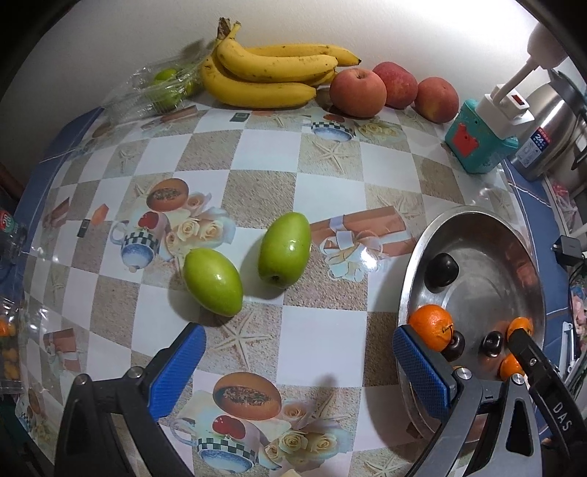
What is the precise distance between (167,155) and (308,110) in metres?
0.184

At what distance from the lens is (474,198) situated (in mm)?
213

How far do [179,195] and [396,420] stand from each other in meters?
0.288

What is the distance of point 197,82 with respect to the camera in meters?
0.235

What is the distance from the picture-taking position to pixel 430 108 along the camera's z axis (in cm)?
23.8

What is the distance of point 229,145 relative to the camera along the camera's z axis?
214 mm

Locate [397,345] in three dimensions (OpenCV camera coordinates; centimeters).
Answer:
(5.2, 4.5, 10.2)

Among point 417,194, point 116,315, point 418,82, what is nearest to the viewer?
point 116,315

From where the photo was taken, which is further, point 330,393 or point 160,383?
point 330,393

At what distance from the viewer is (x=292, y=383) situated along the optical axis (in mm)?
150

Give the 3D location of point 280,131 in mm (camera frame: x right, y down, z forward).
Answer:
(-19, -142, 223)

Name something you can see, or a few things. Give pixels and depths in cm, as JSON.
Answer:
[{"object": "tablecloth", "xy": [257, 176], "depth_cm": 20.2}, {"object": "desk", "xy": [330, 176], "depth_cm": 20.5}]

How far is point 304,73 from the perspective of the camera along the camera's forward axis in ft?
0.662

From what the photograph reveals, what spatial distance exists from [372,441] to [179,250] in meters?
0.235

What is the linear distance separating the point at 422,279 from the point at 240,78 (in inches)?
12.32

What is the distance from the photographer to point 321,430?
13.6cm

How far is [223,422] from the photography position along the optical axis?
13.5 centimetres

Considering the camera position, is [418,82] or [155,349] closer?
[155,349]
